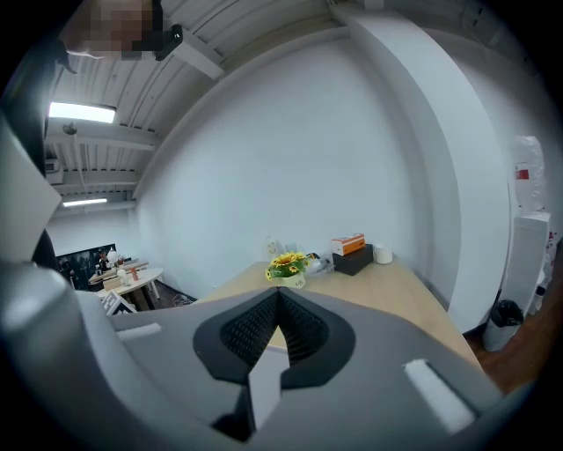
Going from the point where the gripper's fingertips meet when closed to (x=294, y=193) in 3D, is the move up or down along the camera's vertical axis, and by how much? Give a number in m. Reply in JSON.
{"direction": "up", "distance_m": 0.251}

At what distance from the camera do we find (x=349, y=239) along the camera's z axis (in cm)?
59.6

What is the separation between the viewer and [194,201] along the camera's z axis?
4.206 feet

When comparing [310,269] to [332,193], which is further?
[332,193]

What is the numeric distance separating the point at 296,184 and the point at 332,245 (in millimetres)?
456

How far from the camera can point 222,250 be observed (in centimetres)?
120.7

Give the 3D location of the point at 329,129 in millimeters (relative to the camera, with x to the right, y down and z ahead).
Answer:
(304, -598, 726)

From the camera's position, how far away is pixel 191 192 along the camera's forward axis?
1292 millimetres

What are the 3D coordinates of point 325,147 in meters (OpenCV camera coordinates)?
(0.273, -0.478, 0.756)

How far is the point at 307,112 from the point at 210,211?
1.179m

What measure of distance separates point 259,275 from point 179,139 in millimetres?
1917

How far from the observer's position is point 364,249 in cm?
60.3

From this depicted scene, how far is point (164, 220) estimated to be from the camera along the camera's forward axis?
1675 mm

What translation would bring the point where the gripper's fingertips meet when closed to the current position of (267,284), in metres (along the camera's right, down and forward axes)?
(-0.070, 0.277, 0.569)

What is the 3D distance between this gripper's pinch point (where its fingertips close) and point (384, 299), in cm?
47.7

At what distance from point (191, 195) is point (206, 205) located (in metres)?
0.301

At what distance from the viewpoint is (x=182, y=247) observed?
1512mm

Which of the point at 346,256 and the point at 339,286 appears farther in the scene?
the point at 346,256

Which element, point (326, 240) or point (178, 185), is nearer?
point (326, 240)

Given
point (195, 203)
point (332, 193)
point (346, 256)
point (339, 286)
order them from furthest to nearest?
point (195, 203) → point (332, 193) → point (346, 256) → point (339, 286)

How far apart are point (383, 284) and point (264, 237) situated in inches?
31.83

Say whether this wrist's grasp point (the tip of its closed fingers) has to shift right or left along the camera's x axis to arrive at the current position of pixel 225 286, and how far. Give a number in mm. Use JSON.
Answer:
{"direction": "left", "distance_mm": 329}

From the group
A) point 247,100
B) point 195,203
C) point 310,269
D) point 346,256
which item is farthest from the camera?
point 195,203

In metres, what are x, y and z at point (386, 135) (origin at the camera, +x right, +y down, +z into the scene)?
(0.637, -0.534, 0.596)

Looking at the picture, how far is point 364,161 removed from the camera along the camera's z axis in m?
0.679

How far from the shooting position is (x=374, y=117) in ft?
1.977

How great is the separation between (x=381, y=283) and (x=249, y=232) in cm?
92.5
